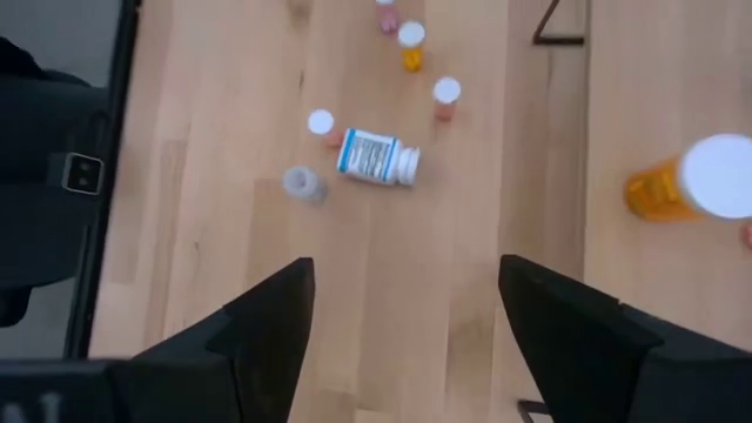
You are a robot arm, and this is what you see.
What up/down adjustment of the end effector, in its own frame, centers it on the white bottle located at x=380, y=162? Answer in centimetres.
You'd move 3.6 cm down.

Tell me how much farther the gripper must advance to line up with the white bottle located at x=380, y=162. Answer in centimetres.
It's 29.2 cm.

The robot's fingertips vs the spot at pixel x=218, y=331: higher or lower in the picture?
The robot's fingertips are higher in the picture.

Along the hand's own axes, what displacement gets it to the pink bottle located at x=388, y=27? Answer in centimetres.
Shift 0.6 cm right, 10.1 cm up and 40.0 cm forward.

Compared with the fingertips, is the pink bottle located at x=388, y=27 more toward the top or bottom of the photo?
The pink bottle located at x=388, y=27 is nearer the top of the photo than the fingertips.

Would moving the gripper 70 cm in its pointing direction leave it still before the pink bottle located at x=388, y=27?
no

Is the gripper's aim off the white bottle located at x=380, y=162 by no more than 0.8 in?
no

